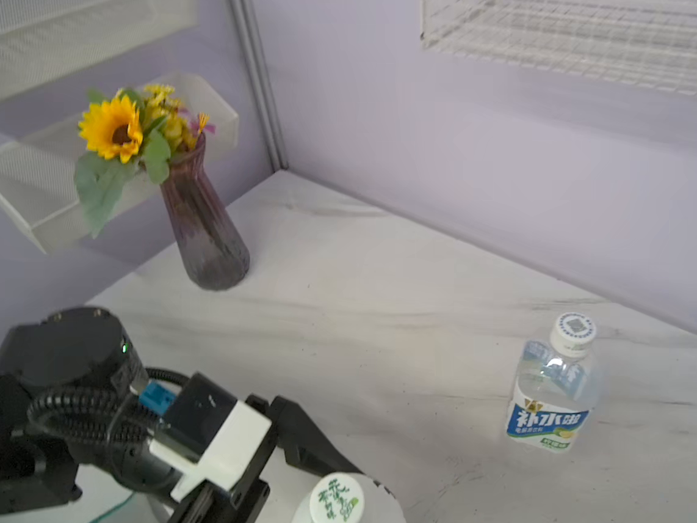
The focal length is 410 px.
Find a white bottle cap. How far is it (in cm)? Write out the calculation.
Pixel: (337, 495)
Endpoints: (310, 515), (364, 507)
Apparent span = √((364 − 310)² + (515 − 507)²) = 55 px
True span ≈ 2.7 cm
Distance = focal length × true span / apparent span = 410 × 2.7 / 55 = 20.1 cm
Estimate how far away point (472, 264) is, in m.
0.65
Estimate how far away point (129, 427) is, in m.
0.23
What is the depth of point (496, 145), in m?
0.59
